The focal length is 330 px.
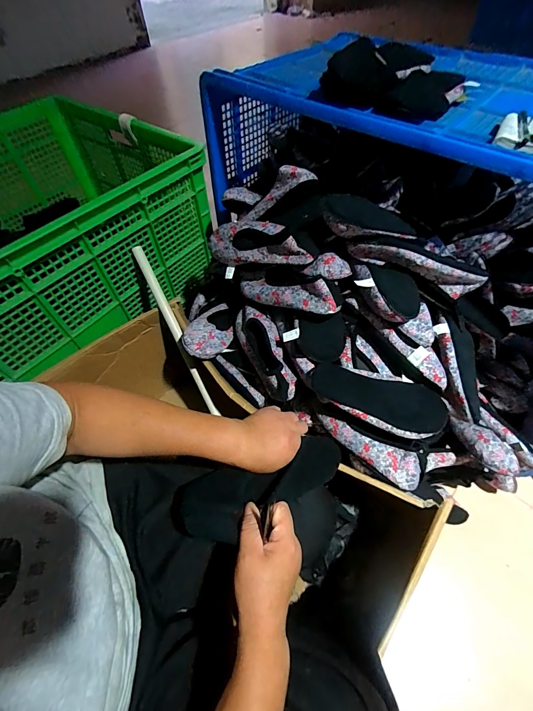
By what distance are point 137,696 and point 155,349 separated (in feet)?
2.13

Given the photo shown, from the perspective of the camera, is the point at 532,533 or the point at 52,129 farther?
the point at 52,129

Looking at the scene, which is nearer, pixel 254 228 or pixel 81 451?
pixel 81 451

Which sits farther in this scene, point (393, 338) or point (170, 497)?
point (393, 338)

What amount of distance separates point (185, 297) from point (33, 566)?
0.83 m

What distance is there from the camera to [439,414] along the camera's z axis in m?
0.60

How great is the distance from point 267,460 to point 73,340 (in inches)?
23.26

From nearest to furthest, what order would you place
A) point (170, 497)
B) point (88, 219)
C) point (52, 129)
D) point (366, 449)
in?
point (170, 497) < point (366, 449) < point (88, 219) < point (52, 129)

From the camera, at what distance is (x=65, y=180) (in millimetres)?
1137

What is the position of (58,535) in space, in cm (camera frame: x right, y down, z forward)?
(-17.9, 15.5, 28.1)

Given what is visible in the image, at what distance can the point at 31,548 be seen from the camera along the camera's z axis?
0.854 feet

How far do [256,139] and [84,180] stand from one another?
2.216 feet

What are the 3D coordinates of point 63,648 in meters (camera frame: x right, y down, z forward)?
(-0.163, 0.235, 0.261)

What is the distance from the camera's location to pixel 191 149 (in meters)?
0.75

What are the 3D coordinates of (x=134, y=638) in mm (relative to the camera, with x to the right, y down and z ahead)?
(-144, 309, 357)

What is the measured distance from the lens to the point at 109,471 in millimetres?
471

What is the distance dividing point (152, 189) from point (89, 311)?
12.43 inches

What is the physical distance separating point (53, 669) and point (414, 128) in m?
0.78

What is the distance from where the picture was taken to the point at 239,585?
321 millimetres

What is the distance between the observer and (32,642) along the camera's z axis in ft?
0.79

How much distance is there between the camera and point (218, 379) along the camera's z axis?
699mm

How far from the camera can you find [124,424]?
380mm

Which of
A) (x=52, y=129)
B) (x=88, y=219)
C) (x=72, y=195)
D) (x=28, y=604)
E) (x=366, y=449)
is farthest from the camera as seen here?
(x=72, y=195)
